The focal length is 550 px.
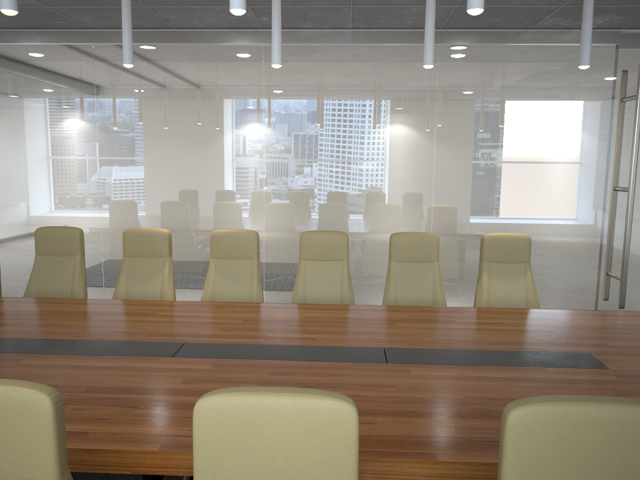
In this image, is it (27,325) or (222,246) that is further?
(222,246)

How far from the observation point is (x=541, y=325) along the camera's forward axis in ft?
12.7

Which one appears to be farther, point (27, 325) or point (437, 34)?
point (437, 34)

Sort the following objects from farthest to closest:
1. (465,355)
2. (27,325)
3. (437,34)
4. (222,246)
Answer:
1. (437,34)
2. (222,246)
3. (27,325)
4. (465,355)

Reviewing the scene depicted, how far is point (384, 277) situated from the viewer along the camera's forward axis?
6.68 meters

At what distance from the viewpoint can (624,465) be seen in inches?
55.2

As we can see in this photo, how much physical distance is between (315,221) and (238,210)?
0.93 metres

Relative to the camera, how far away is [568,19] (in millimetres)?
5764

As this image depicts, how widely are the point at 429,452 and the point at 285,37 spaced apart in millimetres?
5290

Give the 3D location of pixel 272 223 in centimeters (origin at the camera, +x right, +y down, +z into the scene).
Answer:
(-57, -20, 666)

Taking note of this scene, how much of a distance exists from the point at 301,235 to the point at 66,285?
215cm

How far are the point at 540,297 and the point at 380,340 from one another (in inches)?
152

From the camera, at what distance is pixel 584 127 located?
6338mm

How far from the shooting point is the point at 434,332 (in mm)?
3678

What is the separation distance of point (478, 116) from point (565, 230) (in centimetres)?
170

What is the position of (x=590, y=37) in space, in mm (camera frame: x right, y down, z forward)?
(1730, -1291, 3539)

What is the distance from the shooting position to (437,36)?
625 centimetres

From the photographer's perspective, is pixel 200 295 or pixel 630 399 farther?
pixel 200 295

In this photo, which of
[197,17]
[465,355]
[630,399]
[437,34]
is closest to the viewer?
[630,399]

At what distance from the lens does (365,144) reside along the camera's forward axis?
648 centimetres

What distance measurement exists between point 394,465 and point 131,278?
3.49 metres

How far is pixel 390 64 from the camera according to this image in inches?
250

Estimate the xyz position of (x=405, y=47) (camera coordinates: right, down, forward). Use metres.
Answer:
(0.98, -2.19, 6.31)
